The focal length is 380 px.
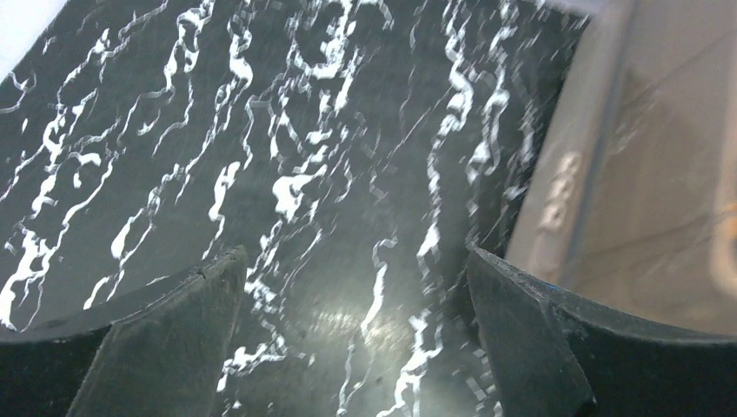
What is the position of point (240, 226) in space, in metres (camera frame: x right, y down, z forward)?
(-0.096, 0.011, 0.298)

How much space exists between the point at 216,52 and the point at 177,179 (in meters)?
0.139

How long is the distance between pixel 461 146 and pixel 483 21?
18.4cm

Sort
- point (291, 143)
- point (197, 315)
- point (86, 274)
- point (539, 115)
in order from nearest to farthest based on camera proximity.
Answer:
point (197, 315), point (86, 274), point (291, 143), point (539, 115)

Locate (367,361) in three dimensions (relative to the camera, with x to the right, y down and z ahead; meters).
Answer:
(0.004, 0.109, 0.274)

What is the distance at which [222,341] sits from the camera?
0.128m

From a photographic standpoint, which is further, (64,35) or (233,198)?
(64,35)

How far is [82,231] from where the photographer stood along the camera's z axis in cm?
27.8

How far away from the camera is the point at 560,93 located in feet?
1.346

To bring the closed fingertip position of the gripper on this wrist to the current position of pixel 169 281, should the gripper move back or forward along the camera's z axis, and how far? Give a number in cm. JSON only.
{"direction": "back", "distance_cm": 4.5}

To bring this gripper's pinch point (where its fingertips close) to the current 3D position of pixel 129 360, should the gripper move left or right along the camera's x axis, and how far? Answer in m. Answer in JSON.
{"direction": "left", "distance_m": 0.045}

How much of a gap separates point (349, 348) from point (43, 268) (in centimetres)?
22.7

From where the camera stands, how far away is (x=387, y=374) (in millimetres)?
272

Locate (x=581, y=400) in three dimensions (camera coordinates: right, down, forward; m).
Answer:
(0.044, 0.038, 0.075)

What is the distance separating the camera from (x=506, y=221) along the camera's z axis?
337mm

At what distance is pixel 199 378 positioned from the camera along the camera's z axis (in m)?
0.108

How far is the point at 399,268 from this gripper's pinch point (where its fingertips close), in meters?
0.161

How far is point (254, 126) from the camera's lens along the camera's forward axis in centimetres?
33.5

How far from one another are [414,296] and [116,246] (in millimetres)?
230

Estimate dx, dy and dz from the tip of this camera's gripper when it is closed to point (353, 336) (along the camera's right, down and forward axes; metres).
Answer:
(-0.004, 0.075, 0.130)

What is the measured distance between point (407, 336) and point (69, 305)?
0.241 m

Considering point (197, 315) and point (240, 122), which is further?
point (240, 122)

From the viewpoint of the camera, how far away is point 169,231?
0.944 ft

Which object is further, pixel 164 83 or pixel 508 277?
pixel 164 83

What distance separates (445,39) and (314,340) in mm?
344

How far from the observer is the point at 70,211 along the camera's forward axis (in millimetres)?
282

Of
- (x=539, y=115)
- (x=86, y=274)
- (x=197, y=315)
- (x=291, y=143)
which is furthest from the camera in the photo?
(x=539, y=115)
